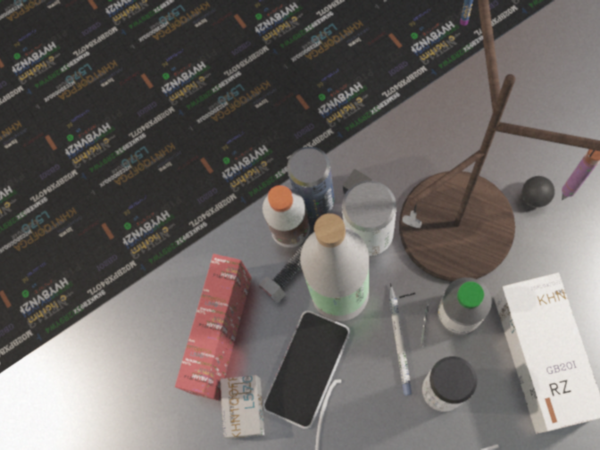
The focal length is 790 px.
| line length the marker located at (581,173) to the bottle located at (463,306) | 234 mm. |
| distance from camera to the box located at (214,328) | 961 mm. |
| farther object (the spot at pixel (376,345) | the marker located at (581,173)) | The spot at pixel (376,345). |
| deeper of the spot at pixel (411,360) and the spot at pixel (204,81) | The spot at pixel (204,81). |
